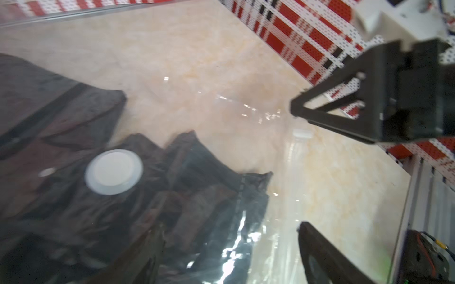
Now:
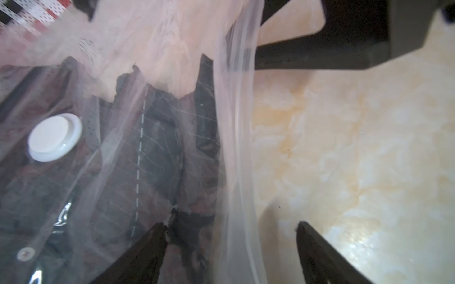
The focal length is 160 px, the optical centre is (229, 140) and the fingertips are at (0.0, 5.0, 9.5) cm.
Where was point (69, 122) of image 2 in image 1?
[134, 161]
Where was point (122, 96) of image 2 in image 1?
[185, 152]
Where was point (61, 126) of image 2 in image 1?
[128, 163]
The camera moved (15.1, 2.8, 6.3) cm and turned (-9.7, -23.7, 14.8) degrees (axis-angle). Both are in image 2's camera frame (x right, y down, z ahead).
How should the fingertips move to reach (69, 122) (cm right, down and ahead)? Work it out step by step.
Same point in image 1: (134, 161)
Lens distortion: small
Corrected for the turn = (134, 161) rotated by (9.7, 23.7, -14.8) degrees = (213, 145)
Parallax in x = 213 - 69 = 144 px
Pixels from centre = 213 - 229 = -16 px
Depth = (focal length * move right - pixels from centre * move ahead) / parallax = (160 * 15.1 - (-16) * 6.3) / 144 = (2416 - (-100.8)) / 144 = 2516.8 / 144 = 17.5 cm
Right of the camera = (x - centre x) * depth / focal length = (69 - 229) * 17.5 / 160 = -17.5 cm
Down from the camera = (y - centre y) * depth / focal length = (122 - 140) * 17.5 / 160 = -2.0 cm
From the fingertips = (right, down, depth) - fingertips = (-17.5, -2.0, 17.5) - (0.0, 5.0, 9.5) = (-17.5, -7.0, 8.0) cm
Between the fingers? no
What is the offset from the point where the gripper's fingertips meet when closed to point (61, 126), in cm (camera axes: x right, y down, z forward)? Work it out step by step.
Same point in image 1: (128, 163)
Lens distortion: small
Corrected for the turn = (128, 163) rotated by (9.7, 23.7, -14.8) degrees = (210, 148)
Parallax in x = 210 - 61 = 149 px
Pixels from centre = 210 - 229 = -19 px
Depth = (focal length * move right - pixels from centre * move ahead) / parallax = (160 * 15.1 - (-19) * 6.3) / 149 = (2416 - (-119.7)) / 149 = 2535.7 / 149 = 17.0 cm
Right of the camera ~ -18.1 cm
Down from the camera ~ -1.4 cm
From the fingertips = (right, down, depth) - fingertips = (-18.1, -1.4, 17.0) - (0.0, 5.0, 9.5) = (-18.1, -6.4, 7.5) cm
Between the fingers? no
